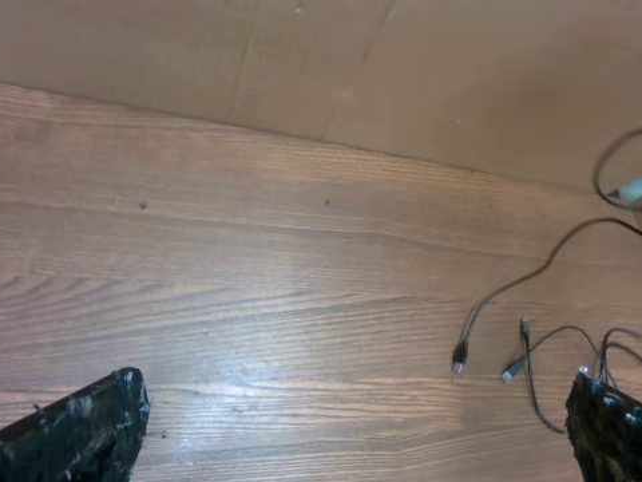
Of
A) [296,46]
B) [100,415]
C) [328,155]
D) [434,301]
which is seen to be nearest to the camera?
[100,415]

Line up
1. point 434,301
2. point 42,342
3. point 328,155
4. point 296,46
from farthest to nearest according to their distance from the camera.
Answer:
1. point 328,155
2. point 434,301
3. point 296,46
4. point 42,342

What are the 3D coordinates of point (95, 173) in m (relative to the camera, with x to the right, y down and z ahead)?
(-0.288, -0.087, 0.589)

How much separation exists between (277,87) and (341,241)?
0.238 m

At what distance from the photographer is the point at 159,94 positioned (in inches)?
24.56

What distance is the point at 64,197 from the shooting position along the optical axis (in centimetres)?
56.5

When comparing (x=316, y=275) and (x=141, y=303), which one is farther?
(x=316, y=275)

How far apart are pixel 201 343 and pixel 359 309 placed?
21.7 centimetres

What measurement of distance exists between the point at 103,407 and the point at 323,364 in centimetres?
51.4

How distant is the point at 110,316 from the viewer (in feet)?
1.730

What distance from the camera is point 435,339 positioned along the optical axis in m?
0.643

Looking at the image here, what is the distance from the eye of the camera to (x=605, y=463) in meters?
0.078

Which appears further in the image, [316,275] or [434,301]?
[434,301]

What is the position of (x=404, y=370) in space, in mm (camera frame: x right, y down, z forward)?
(120, 184, 610)

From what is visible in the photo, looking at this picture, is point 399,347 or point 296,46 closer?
point 296,46

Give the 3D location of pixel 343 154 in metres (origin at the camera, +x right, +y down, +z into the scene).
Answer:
(0.038, -0.144, 0.726)

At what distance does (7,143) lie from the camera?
22.46 inches

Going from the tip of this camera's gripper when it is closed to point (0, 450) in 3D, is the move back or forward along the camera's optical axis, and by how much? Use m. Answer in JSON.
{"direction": "back", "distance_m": 0.031}

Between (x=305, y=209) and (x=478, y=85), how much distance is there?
1.022 ft

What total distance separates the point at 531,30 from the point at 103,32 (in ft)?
1.702

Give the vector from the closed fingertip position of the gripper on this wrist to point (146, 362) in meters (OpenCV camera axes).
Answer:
(-0.207, 0.105, 0.424)

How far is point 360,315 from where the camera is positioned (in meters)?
0.622

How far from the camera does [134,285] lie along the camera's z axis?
549 millimetres

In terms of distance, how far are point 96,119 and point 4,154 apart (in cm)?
11.4

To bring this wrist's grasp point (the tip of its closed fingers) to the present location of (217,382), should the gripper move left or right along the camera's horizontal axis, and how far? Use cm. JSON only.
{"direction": "left", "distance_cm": 13.1}

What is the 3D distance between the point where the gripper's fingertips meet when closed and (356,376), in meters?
0.514

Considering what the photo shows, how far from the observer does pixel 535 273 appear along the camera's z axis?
75.8 centimetres
